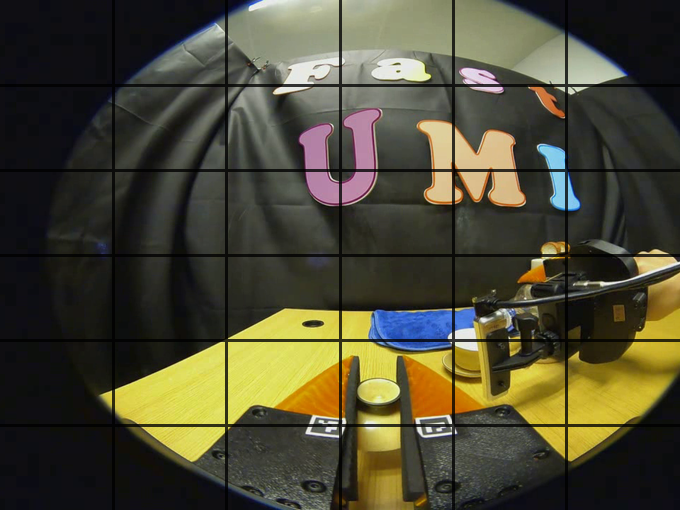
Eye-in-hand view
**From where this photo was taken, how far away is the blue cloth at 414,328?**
~38.6 cm.

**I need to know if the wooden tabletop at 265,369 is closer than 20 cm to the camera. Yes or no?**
No.

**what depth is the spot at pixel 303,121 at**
~65.1 cm.

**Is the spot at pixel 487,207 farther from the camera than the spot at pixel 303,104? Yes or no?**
No.

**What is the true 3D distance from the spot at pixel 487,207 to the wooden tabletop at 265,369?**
~69.7 cm.

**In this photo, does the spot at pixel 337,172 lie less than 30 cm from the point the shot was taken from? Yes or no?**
No.

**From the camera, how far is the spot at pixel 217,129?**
~59.6 cm.

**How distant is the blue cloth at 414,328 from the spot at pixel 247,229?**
~56.6 cm.

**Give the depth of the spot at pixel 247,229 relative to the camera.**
~66.5 cm.

